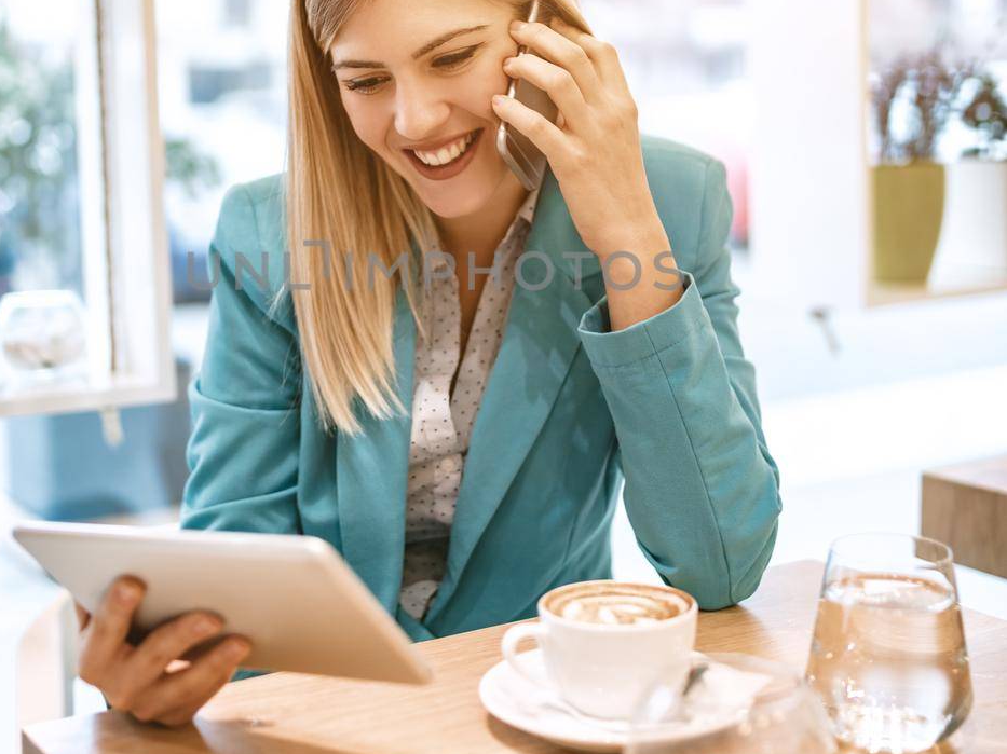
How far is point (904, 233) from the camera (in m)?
2.459
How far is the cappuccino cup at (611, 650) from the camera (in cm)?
90.3
